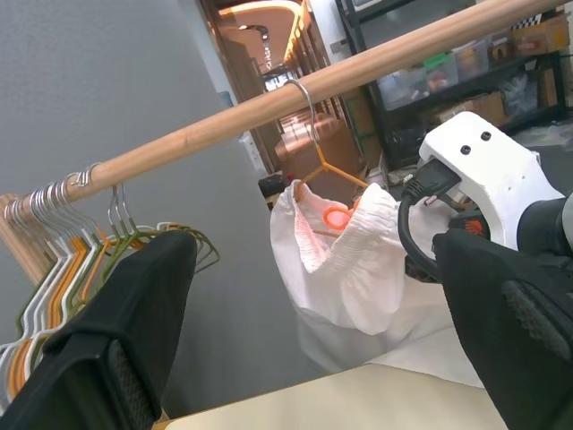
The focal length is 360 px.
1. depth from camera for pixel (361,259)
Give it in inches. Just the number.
12.0
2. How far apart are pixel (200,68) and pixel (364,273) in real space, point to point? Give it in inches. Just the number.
30.2
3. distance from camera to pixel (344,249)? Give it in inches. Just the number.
12.0
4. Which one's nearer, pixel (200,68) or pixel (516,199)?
pixel (516,199)
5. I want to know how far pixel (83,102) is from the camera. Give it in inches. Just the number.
20.7
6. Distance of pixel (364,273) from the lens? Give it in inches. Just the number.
12.3
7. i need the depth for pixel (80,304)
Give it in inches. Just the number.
13.5
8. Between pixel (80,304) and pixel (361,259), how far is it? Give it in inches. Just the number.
10.8
